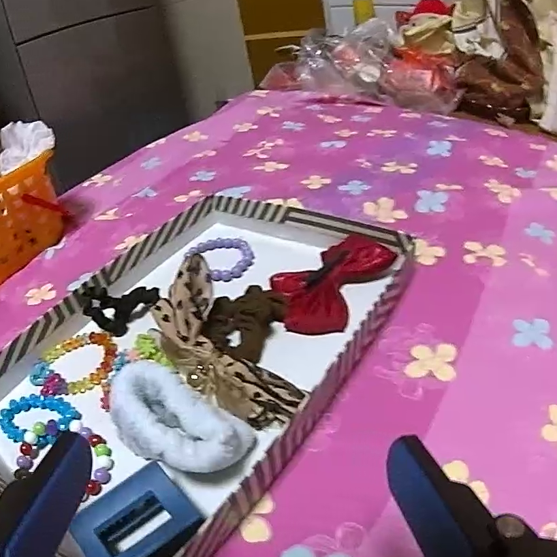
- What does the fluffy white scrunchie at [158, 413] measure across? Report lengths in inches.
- Just about 1.7 in.
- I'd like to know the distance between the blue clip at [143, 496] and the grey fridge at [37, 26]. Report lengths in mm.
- Approximately 1244 mm.
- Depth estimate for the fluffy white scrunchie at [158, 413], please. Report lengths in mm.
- The fluffy white scrunchie at [158, 413] sits about 234 mm away.
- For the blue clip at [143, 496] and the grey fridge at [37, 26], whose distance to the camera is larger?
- The grey fridge, by depth.
